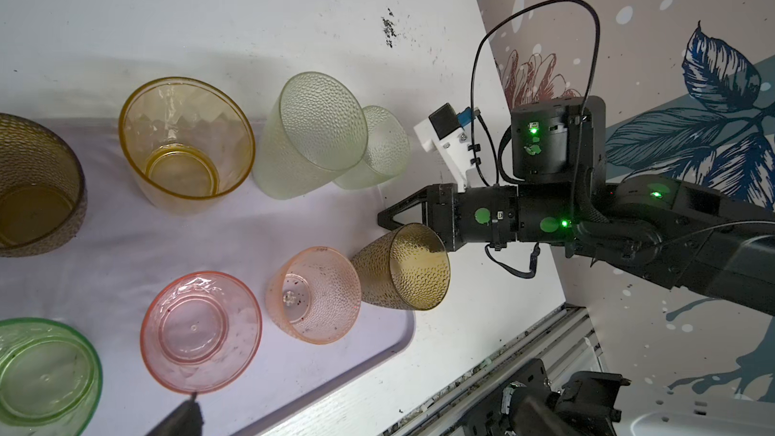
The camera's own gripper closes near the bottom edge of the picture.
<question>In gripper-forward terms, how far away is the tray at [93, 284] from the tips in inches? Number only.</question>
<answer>6</answer>
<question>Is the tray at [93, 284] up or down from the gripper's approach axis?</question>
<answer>down</answer>
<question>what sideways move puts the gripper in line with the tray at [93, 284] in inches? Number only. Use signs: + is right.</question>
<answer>-8</answer>
